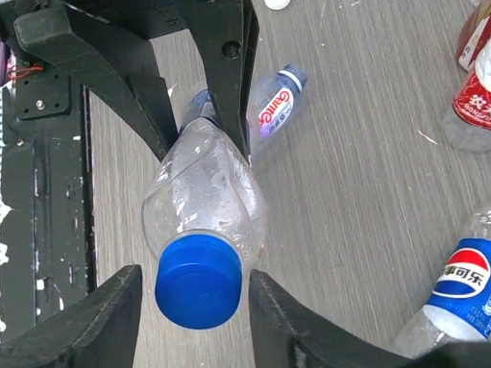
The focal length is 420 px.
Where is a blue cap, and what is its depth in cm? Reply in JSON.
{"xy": [197, 292], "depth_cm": 13.7}
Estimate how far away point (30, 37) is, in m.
0.148
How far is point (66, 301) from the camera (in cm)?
45.5
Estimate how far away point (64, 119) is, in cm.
50.6
